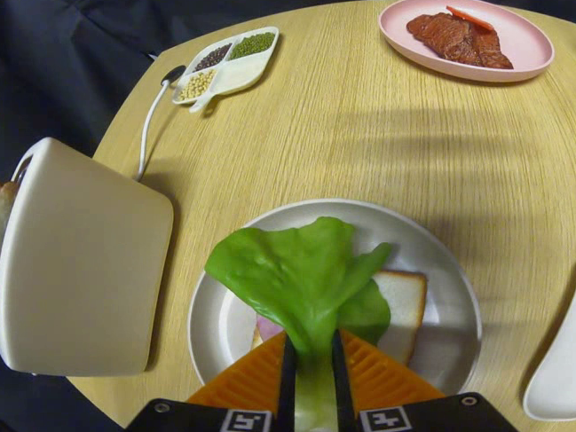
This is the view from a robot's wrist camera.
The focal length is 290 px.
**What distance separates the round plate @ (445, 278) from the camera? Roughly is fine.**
0.15 m.

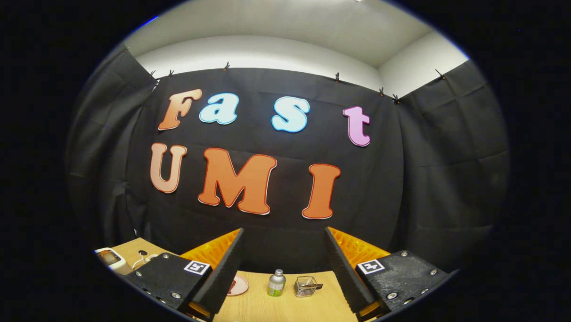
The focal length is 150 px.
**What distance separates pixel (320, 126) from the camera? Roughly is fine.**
0.80 m.

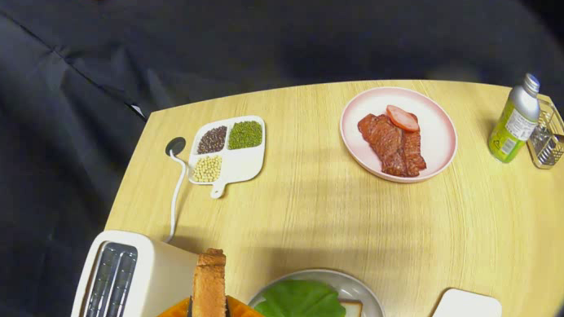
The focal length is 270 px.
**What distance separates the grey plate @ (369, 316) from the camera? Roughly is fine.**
0.27 m.

